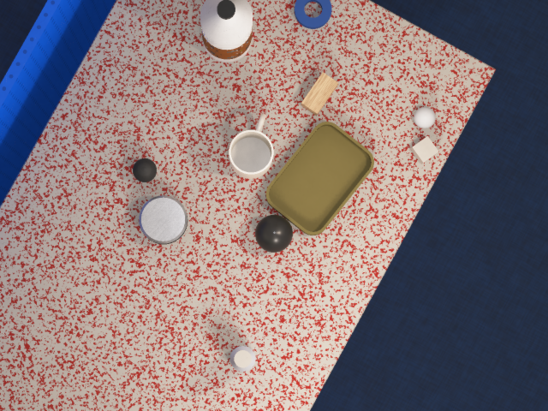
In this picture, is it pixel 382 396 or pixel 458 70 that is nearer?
pixel 458 70

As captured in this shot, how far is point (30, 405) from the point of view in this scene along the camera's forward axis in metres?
3.43

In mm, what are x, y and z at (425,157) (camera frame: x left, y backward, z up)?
(-268, -3436, 84)

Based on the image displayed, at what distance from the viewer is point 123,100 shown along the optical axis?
3.47m

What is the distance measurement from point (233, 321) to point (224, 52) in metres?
0.48

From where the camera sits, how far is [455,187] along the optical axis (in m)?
4.27

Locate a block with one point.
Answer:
(319, 93)

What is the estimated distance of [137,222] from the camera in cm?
345.2

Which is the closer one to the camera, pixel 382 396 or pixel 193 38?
pixel 193 38

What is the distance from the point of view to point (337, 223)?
3.46 metres

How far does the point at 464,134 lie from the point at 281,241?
3.267 ft

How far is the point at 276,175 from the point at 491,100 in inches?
38.86

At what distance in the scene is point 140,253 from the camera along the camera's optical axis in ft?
11.31

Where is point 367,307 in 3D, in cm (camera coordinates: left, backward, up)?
(-20.4, -424.7, -22.3)

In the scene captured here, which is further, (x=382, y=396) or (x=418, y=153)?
(x=382, y=396)

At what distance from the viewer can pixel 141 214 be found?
3.42 metres

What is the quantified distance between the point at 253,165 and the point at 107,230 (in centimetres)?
28.2

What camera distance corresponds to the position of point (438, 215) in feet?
13.99
